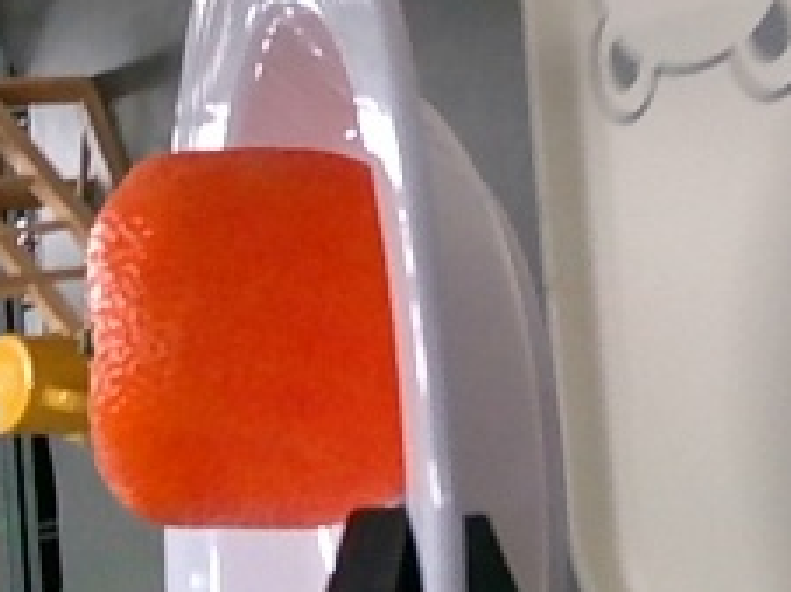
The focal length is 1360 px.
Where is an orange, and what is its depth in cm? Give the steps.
Pixel: (243, 303)
Endpoints: (239, 148), (248, 523)
Apparent span = √((248 − 239)² + (523 − 148)²) = 375 px
Physical span ≈ 5.7 cm
Depth = focal length × physical span / apparent span = 1360 × 5.7 / 375 = 20.7 cm
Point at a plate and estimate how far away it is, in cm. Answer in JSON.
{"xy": [295, 47], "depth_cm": 22.9}
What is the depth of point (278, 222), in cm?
20.2
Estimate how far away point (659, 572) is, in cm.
39.8
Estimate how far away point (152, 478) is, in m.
0.199
